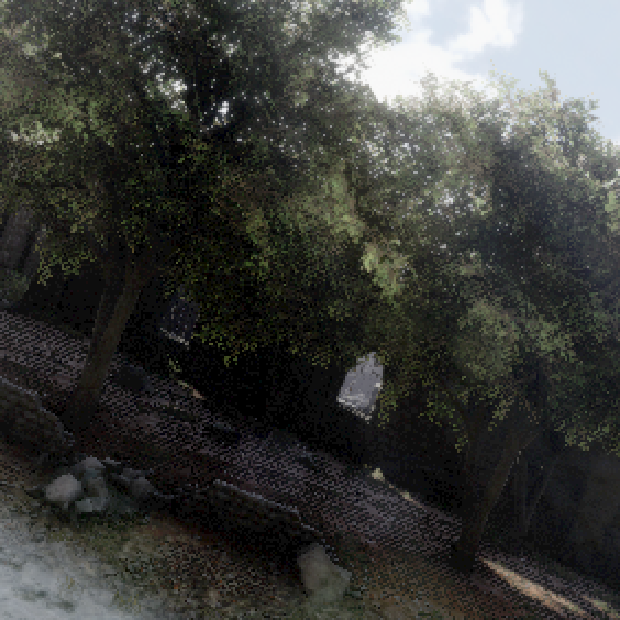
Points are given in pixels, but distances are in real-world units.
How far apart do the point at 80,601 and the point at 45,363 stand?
32.7 ft

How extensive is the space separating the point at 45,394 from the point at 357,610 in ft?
29.4

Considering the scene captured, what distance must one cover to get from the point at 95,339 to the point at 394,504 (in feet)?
34.6

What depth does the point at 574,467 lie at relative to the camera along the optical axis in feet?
86.1

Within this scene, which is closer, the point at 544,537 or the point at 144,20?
the point at 144,20

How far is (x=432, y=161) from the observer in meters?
14.1

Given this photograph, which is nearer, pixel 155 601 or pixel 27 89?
pixel 155 601

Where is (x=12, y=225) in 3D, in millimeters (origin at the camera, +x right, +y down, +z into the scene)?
(-16341, -4336, 42621)

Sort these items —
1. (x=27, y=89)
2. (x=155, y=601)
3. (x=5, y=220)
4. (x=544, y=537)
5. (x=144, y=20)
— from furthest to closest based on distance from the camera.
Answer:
1. (x=5, y=220)
2. (x=544, y=537)
3. (x=144, y=20)
4. (x=27, y=89)
5. (x=155, y=601)

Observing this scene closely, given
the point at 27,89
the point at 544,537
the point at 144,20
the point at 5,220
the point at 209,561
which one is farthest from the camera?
the point at 5,220

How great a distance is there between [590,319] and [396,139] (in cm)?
562

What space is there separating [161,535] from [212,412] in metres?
11.2

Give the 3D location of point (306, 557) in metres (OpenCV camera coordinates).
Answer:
(-0.04, 4.86, 13.29)

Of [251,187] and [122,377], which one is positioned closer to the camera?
[251,187]

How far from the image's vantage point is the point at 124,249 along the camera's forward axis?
57.5 ft

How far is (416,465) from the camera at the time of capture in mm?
26968

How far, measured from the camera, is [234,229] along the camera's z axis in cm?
1464

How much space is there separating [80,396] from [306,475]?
22.9 feet

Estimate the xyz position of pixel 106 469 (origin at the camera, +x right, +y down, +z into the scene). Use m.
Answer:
(-3.97, 3.25, 14.22)

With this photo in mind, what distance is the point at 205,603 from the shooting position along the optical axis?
11611 mm

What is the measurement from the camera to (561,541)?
2604cm

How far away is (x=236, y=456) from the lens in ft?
61.2

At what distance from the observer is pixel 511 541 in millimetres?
21942
